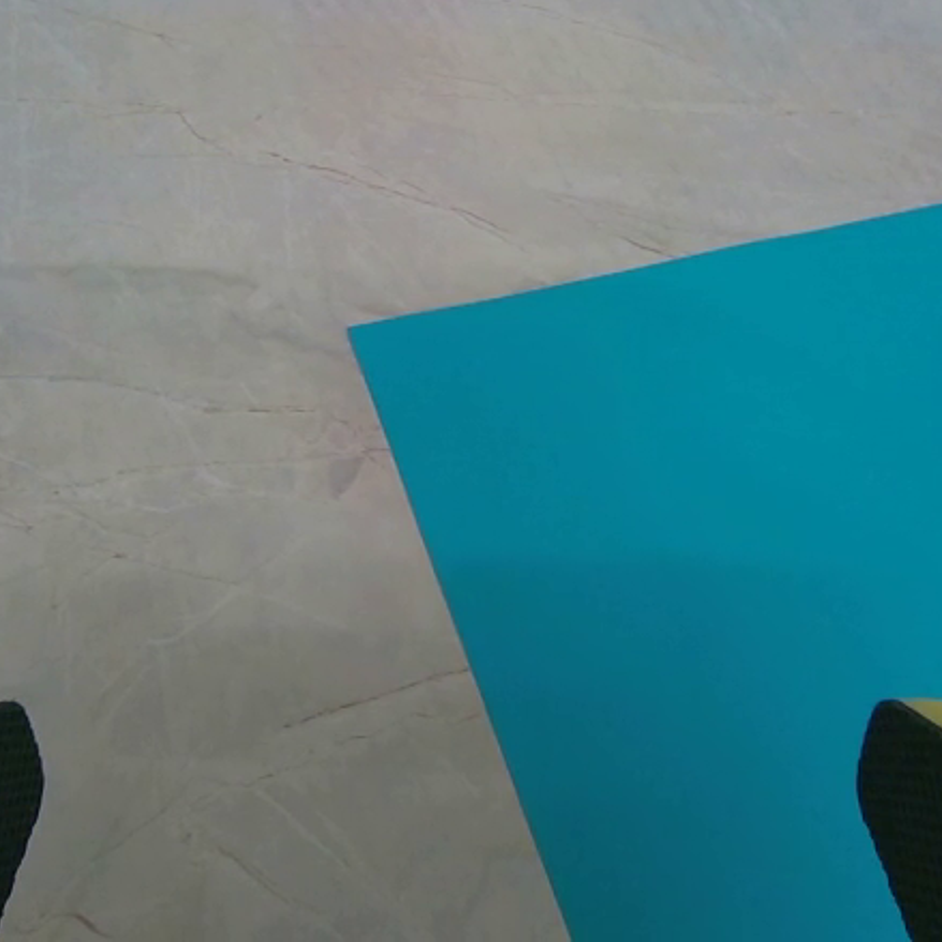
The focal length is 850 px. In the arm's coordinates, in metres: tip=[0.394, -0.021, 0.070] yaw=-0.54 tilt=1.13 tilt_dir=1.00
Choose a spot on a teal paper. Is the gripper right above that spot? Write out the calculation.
Teal paper: pixel (747, 492)
Spot straight below the gripper: (422, 860)
Gap right in the picture ~ 0.069 m
Gap up in the picture ~ 0.072 m
Picture right, in the arm's axes = (cos(yaw), sin(yaw)) = (cos(-0.54), sin(-0.54)) = (0.858, -0.514)
Picture up, in the arm's axes = (-sin(yaw), cos(yaw)) = (0.514, 0.858)
Move = gap right * picture right + gap up * picture up = 0.069 * (0.858, -0.514) + 0.072 * (0.514, 0.858) = (0.096, 0.026) m
Target = tip + move = (0.394, -0.021) + (0.096, 0.026) = (0.490, 0.005) m
Distance to move = sqrt(0.096**2 + 0.026**2) = 0.099 m
Lined up (within 0.02 m)? 0.099 >= 0.02, so no
